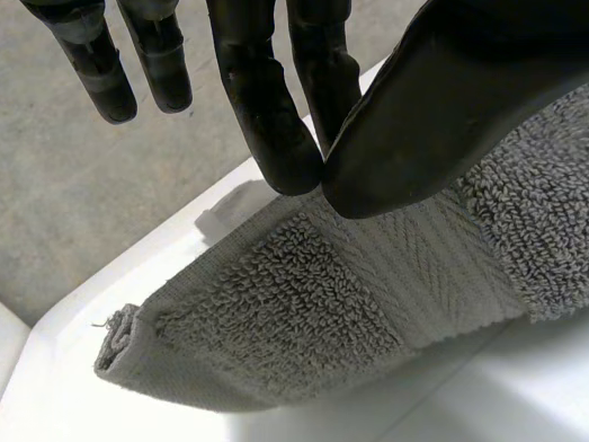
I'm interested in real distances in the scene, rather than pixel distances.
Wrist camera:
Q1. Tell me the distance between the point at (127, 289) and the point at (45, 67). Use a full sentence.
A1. In the real scene, the point at (127, 289) and the point at (45, 67) are separated by 12 in, point to point.

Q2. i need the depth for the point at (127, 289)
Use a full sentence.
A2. The z-distance from the camera to the point at (127, 289) is 19 in.

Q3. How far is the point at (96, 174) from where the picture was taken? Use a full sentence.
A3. The point at (96, 174) appears at a camera distance of 24 in.

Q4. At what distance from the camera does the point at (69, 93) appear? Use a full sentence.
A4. Seen from the camera, the point at (69, 93) lies at a depth of 23 in.

